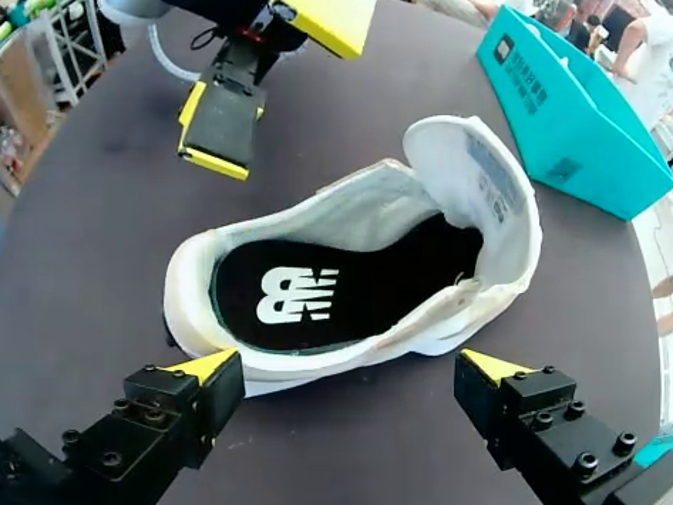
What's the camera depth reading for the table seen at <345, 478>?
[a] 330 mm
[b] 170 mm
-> [b]
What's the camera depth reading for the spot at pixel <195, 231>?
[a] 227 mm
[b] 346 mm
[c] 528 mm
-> [a]
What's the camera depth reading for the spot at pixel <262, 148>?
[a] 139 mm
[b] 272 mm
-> [b]
